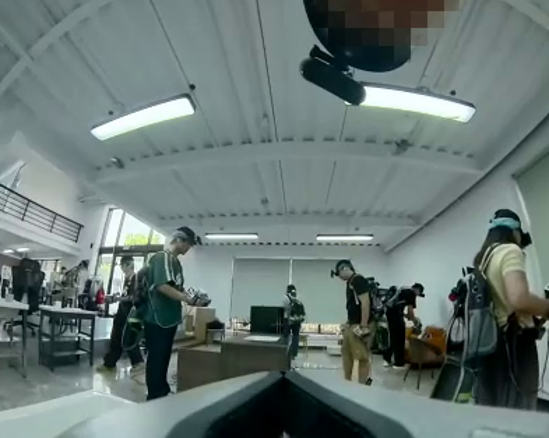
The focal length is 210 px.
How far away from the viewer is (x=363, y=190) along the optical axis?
319.3 cm

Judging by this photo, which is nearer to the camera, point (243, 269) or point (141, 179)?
point (141, 179)

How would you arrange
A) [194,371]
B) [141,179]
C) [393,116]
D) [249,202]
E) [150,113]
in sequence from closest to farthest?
1. [194,371]
2. [150,113]
3. [393,116]
4. [141,179]
5. [249,202]

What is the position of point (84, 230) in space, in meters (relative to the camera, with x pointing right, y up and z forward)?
(-5.419, -0.086, 4.899)

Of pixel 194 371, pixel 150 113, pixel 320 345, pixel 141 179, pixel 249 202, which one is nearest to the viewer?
pixel 194 371

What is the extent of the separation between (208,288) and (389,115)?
15.496ft

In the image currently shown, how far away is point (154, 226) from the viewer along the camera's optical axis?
13.416 ft

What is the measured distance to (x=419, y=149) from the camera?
2.254m

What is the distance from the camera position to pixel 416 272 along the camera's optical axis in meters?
3.726

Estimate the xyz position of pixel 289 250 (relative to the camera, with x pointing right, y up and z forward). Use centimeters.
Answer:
(35.9, -72.5, 485.0)

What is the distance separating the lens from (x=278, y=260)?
4.807 m

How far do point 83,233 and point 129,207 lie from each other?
3223 mm

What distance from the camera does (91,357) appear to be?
1.900 metres

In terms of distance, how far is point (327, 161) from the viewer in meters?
2.669

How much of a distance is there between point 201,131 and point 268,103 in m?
0.825

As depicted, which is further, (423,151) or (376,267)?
(376,267)

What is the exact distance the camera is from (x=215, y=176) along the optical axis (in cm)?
303.3

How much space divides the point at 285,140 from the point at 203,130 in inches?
36.47

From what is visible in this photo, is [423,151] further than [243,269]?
No

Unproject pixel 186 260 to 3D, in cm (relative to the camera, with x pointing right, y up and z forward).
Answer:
(-222.3, -98.3, 500.9)

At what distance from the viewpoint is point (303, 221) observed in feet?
13.211

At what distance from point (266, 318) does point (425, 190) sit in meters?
3.104

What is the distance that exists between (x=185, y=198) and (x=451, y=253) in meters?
4.608
